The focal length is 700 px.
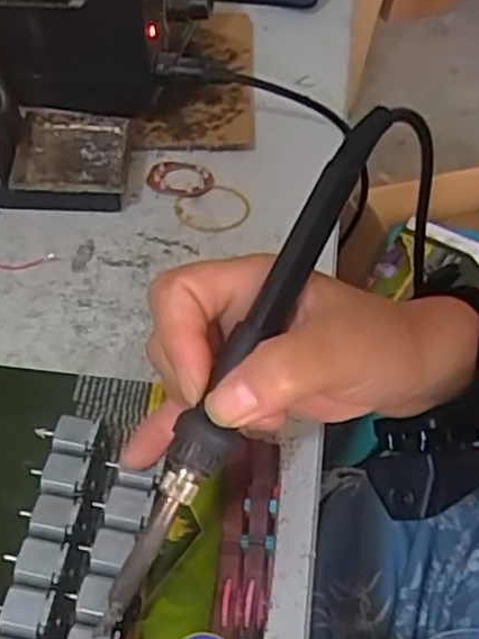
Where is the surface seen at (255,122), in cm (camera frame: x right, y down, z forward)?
(0.8, -12.8, 48.2)

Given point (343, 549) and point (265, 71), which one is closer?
point (343, 549)

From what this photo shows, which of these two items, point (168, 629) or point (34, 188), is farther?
point (34, 188)

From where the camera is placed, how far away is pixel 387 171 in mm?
1669

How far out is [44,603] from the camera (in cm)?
24.3

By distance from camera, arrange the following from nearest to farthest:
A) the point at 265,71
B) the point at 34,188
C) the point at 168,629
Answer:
the point at 168,629, the point at 34,188, the point at 265,71

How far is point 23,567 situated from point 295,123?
34.9 cm

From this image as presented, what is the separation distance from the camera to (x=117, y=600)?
9.10 inches

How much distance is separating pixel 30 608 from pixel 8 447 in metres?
0.08

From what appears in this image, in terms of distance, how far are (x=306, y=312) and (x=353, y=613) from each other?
10.73 inches

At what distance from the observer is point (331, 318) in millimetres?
247

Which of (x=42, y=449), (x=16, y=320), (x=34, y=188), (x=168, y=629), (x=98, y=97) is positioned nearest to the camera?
(x=168, y=629)

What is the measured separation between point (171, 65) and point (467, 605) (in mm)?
357

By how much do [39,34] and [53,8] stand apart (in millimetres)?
18

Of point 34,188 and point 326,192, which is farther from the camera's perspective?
point 34,188

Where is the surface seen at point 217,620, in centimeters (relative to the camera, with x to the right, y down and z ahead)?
(-0.9, 11.7, 26.3)

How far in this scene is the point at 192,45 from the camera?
1.748 ft

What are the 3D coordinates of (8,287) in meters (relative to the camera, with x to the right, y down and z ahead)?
(-0.127, -0.017, 0.371)

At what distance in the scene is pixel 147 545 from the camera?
235 mm

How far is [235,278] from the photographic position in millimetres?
254

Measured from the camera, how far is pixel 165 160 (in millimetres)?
449

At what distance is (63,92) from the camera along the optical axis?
17.81 inches

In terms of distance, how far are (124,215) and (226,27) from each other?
0.21 metres
